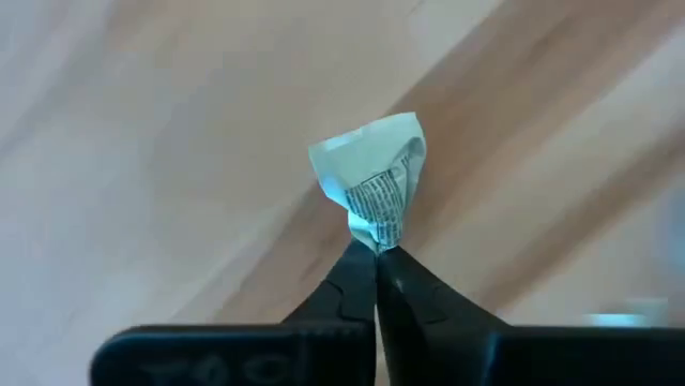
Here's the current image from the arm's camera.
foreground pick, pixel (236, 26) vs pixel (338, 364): pixel (338, 364)
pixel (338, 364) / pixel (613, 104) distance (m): 0.126
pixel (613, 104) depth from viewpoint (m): 0.112
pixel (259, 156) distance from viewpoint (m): 0.103
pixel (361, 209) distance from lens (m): 0.101
